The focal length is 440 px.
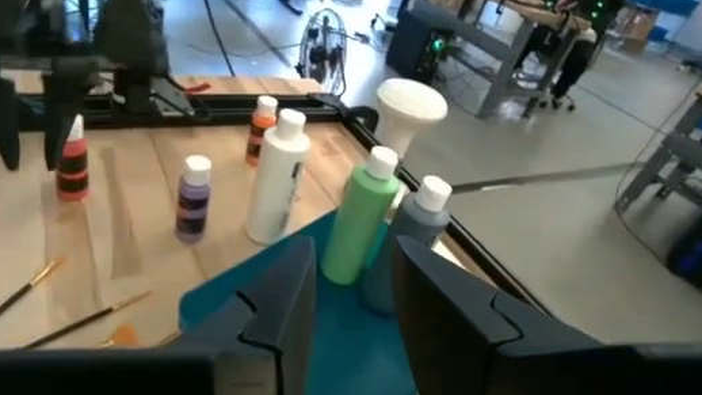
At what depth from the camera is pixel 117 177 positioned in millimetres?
532

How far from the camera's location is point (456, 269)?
87mm

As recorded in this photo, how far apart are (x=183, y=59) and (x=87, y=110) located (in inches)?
95.02

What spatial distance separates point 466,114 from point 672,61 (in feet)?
10.749

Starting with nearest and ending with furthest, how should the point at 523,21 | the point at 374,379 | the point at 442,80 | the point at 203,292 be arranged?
the point at 203,292
the point at 374,379
the point at 523,21
the point at 442,80

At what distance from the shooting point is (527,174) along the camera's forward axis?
9.610 ft

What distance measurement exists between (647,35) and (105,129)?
6040mm

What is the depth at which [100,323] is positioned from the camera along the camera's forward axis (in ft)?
1.239

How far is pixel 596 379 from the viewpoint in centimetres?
4.3

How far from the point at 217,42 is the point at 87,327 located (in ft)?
10.203

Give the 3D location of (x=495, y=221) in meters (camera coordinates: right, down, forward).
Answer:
(0.749, 0.125, 2.366)

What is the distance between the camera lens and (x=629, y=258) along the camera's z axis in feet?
8.088

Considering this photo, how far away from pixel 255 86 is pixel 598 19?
368.2 cm

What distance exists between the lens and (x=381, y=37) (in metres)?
4.377

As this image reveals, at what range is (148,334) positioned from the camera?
1.259ft

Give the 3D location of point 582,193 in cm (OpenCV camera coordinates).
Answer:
(148.3, -2.9, 293.8)

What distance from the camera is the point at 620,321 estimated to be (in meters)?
2.025

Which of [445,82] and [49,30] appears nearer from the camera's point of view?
[49,30]

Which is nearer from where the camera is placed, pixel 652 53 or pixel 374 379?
pixel 374 379

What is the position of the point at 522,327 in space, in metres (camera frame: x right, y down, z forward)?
(0.025, 0.019, 0.066)

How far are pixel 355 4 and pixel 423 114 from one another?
5.013 metres

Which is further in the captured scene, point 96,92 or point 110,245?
point 96,92

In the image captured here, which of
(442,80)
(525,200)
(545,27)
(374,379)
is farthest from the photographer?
(442,80)
